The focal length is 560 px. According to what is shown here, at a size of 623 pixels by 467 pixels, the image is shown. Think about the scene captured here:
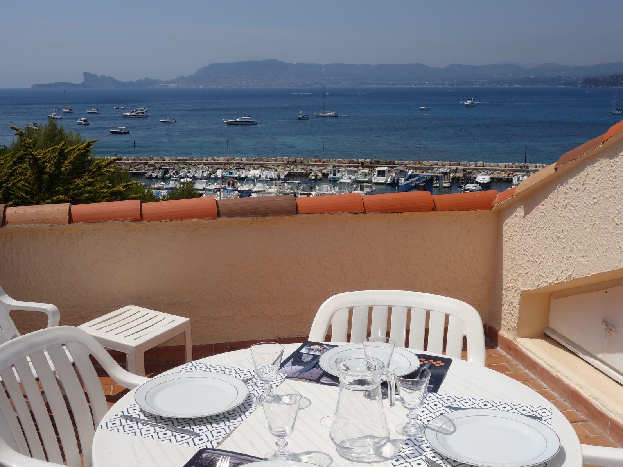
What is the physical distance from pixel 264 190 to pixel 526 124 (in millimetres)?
48983

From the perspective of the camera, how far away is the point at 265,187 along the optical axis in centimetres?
3770

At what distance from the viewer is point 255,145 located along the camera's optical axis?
63493mm

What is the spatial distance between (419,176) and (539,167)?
434 inches

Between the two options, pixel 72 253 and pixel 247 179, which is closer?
pixel 72 253

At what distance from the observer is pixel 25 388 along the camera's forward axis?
1.51m

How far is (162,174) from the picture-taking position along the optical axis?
139ft

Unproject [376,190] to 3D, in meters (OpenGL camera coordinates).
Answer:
(4.64, 3.07, -40.41)

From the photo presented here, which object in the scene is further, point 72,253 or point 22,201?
point 22,201

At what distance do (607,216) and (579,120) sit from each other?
8109 centimetres

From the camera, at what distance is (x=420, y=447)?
1.20m

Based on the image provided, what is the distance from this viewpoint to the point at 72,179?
5.50 m

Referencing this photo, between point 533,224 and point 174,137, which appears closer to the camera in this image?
point 533,224

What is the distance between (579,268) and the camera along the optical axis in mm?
2745

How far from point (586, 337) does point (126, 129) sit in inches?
2897

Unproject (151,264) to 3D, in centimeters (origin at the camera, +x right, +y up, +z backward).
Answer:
(-94, -18, -325)

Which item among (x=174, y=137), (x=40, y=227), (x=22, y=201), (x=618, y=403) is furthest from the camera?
(x=174, y=137)

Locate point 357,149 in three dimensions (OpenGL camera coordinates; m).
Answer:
(4.97, 9.22, -61.76)

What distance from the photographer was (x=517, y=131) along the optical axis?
68413 mm

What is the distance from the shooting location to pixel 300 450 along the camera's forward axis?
3.86ft

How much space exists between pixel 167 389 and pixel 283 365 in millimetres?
356

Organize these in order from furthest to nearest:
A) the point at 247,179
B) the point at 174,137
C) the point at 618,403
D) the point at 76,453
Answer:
the point at 174,137
the point at 247,179
the point at 618,403
the point at 76,453

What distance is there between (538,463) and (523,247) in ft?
7.56
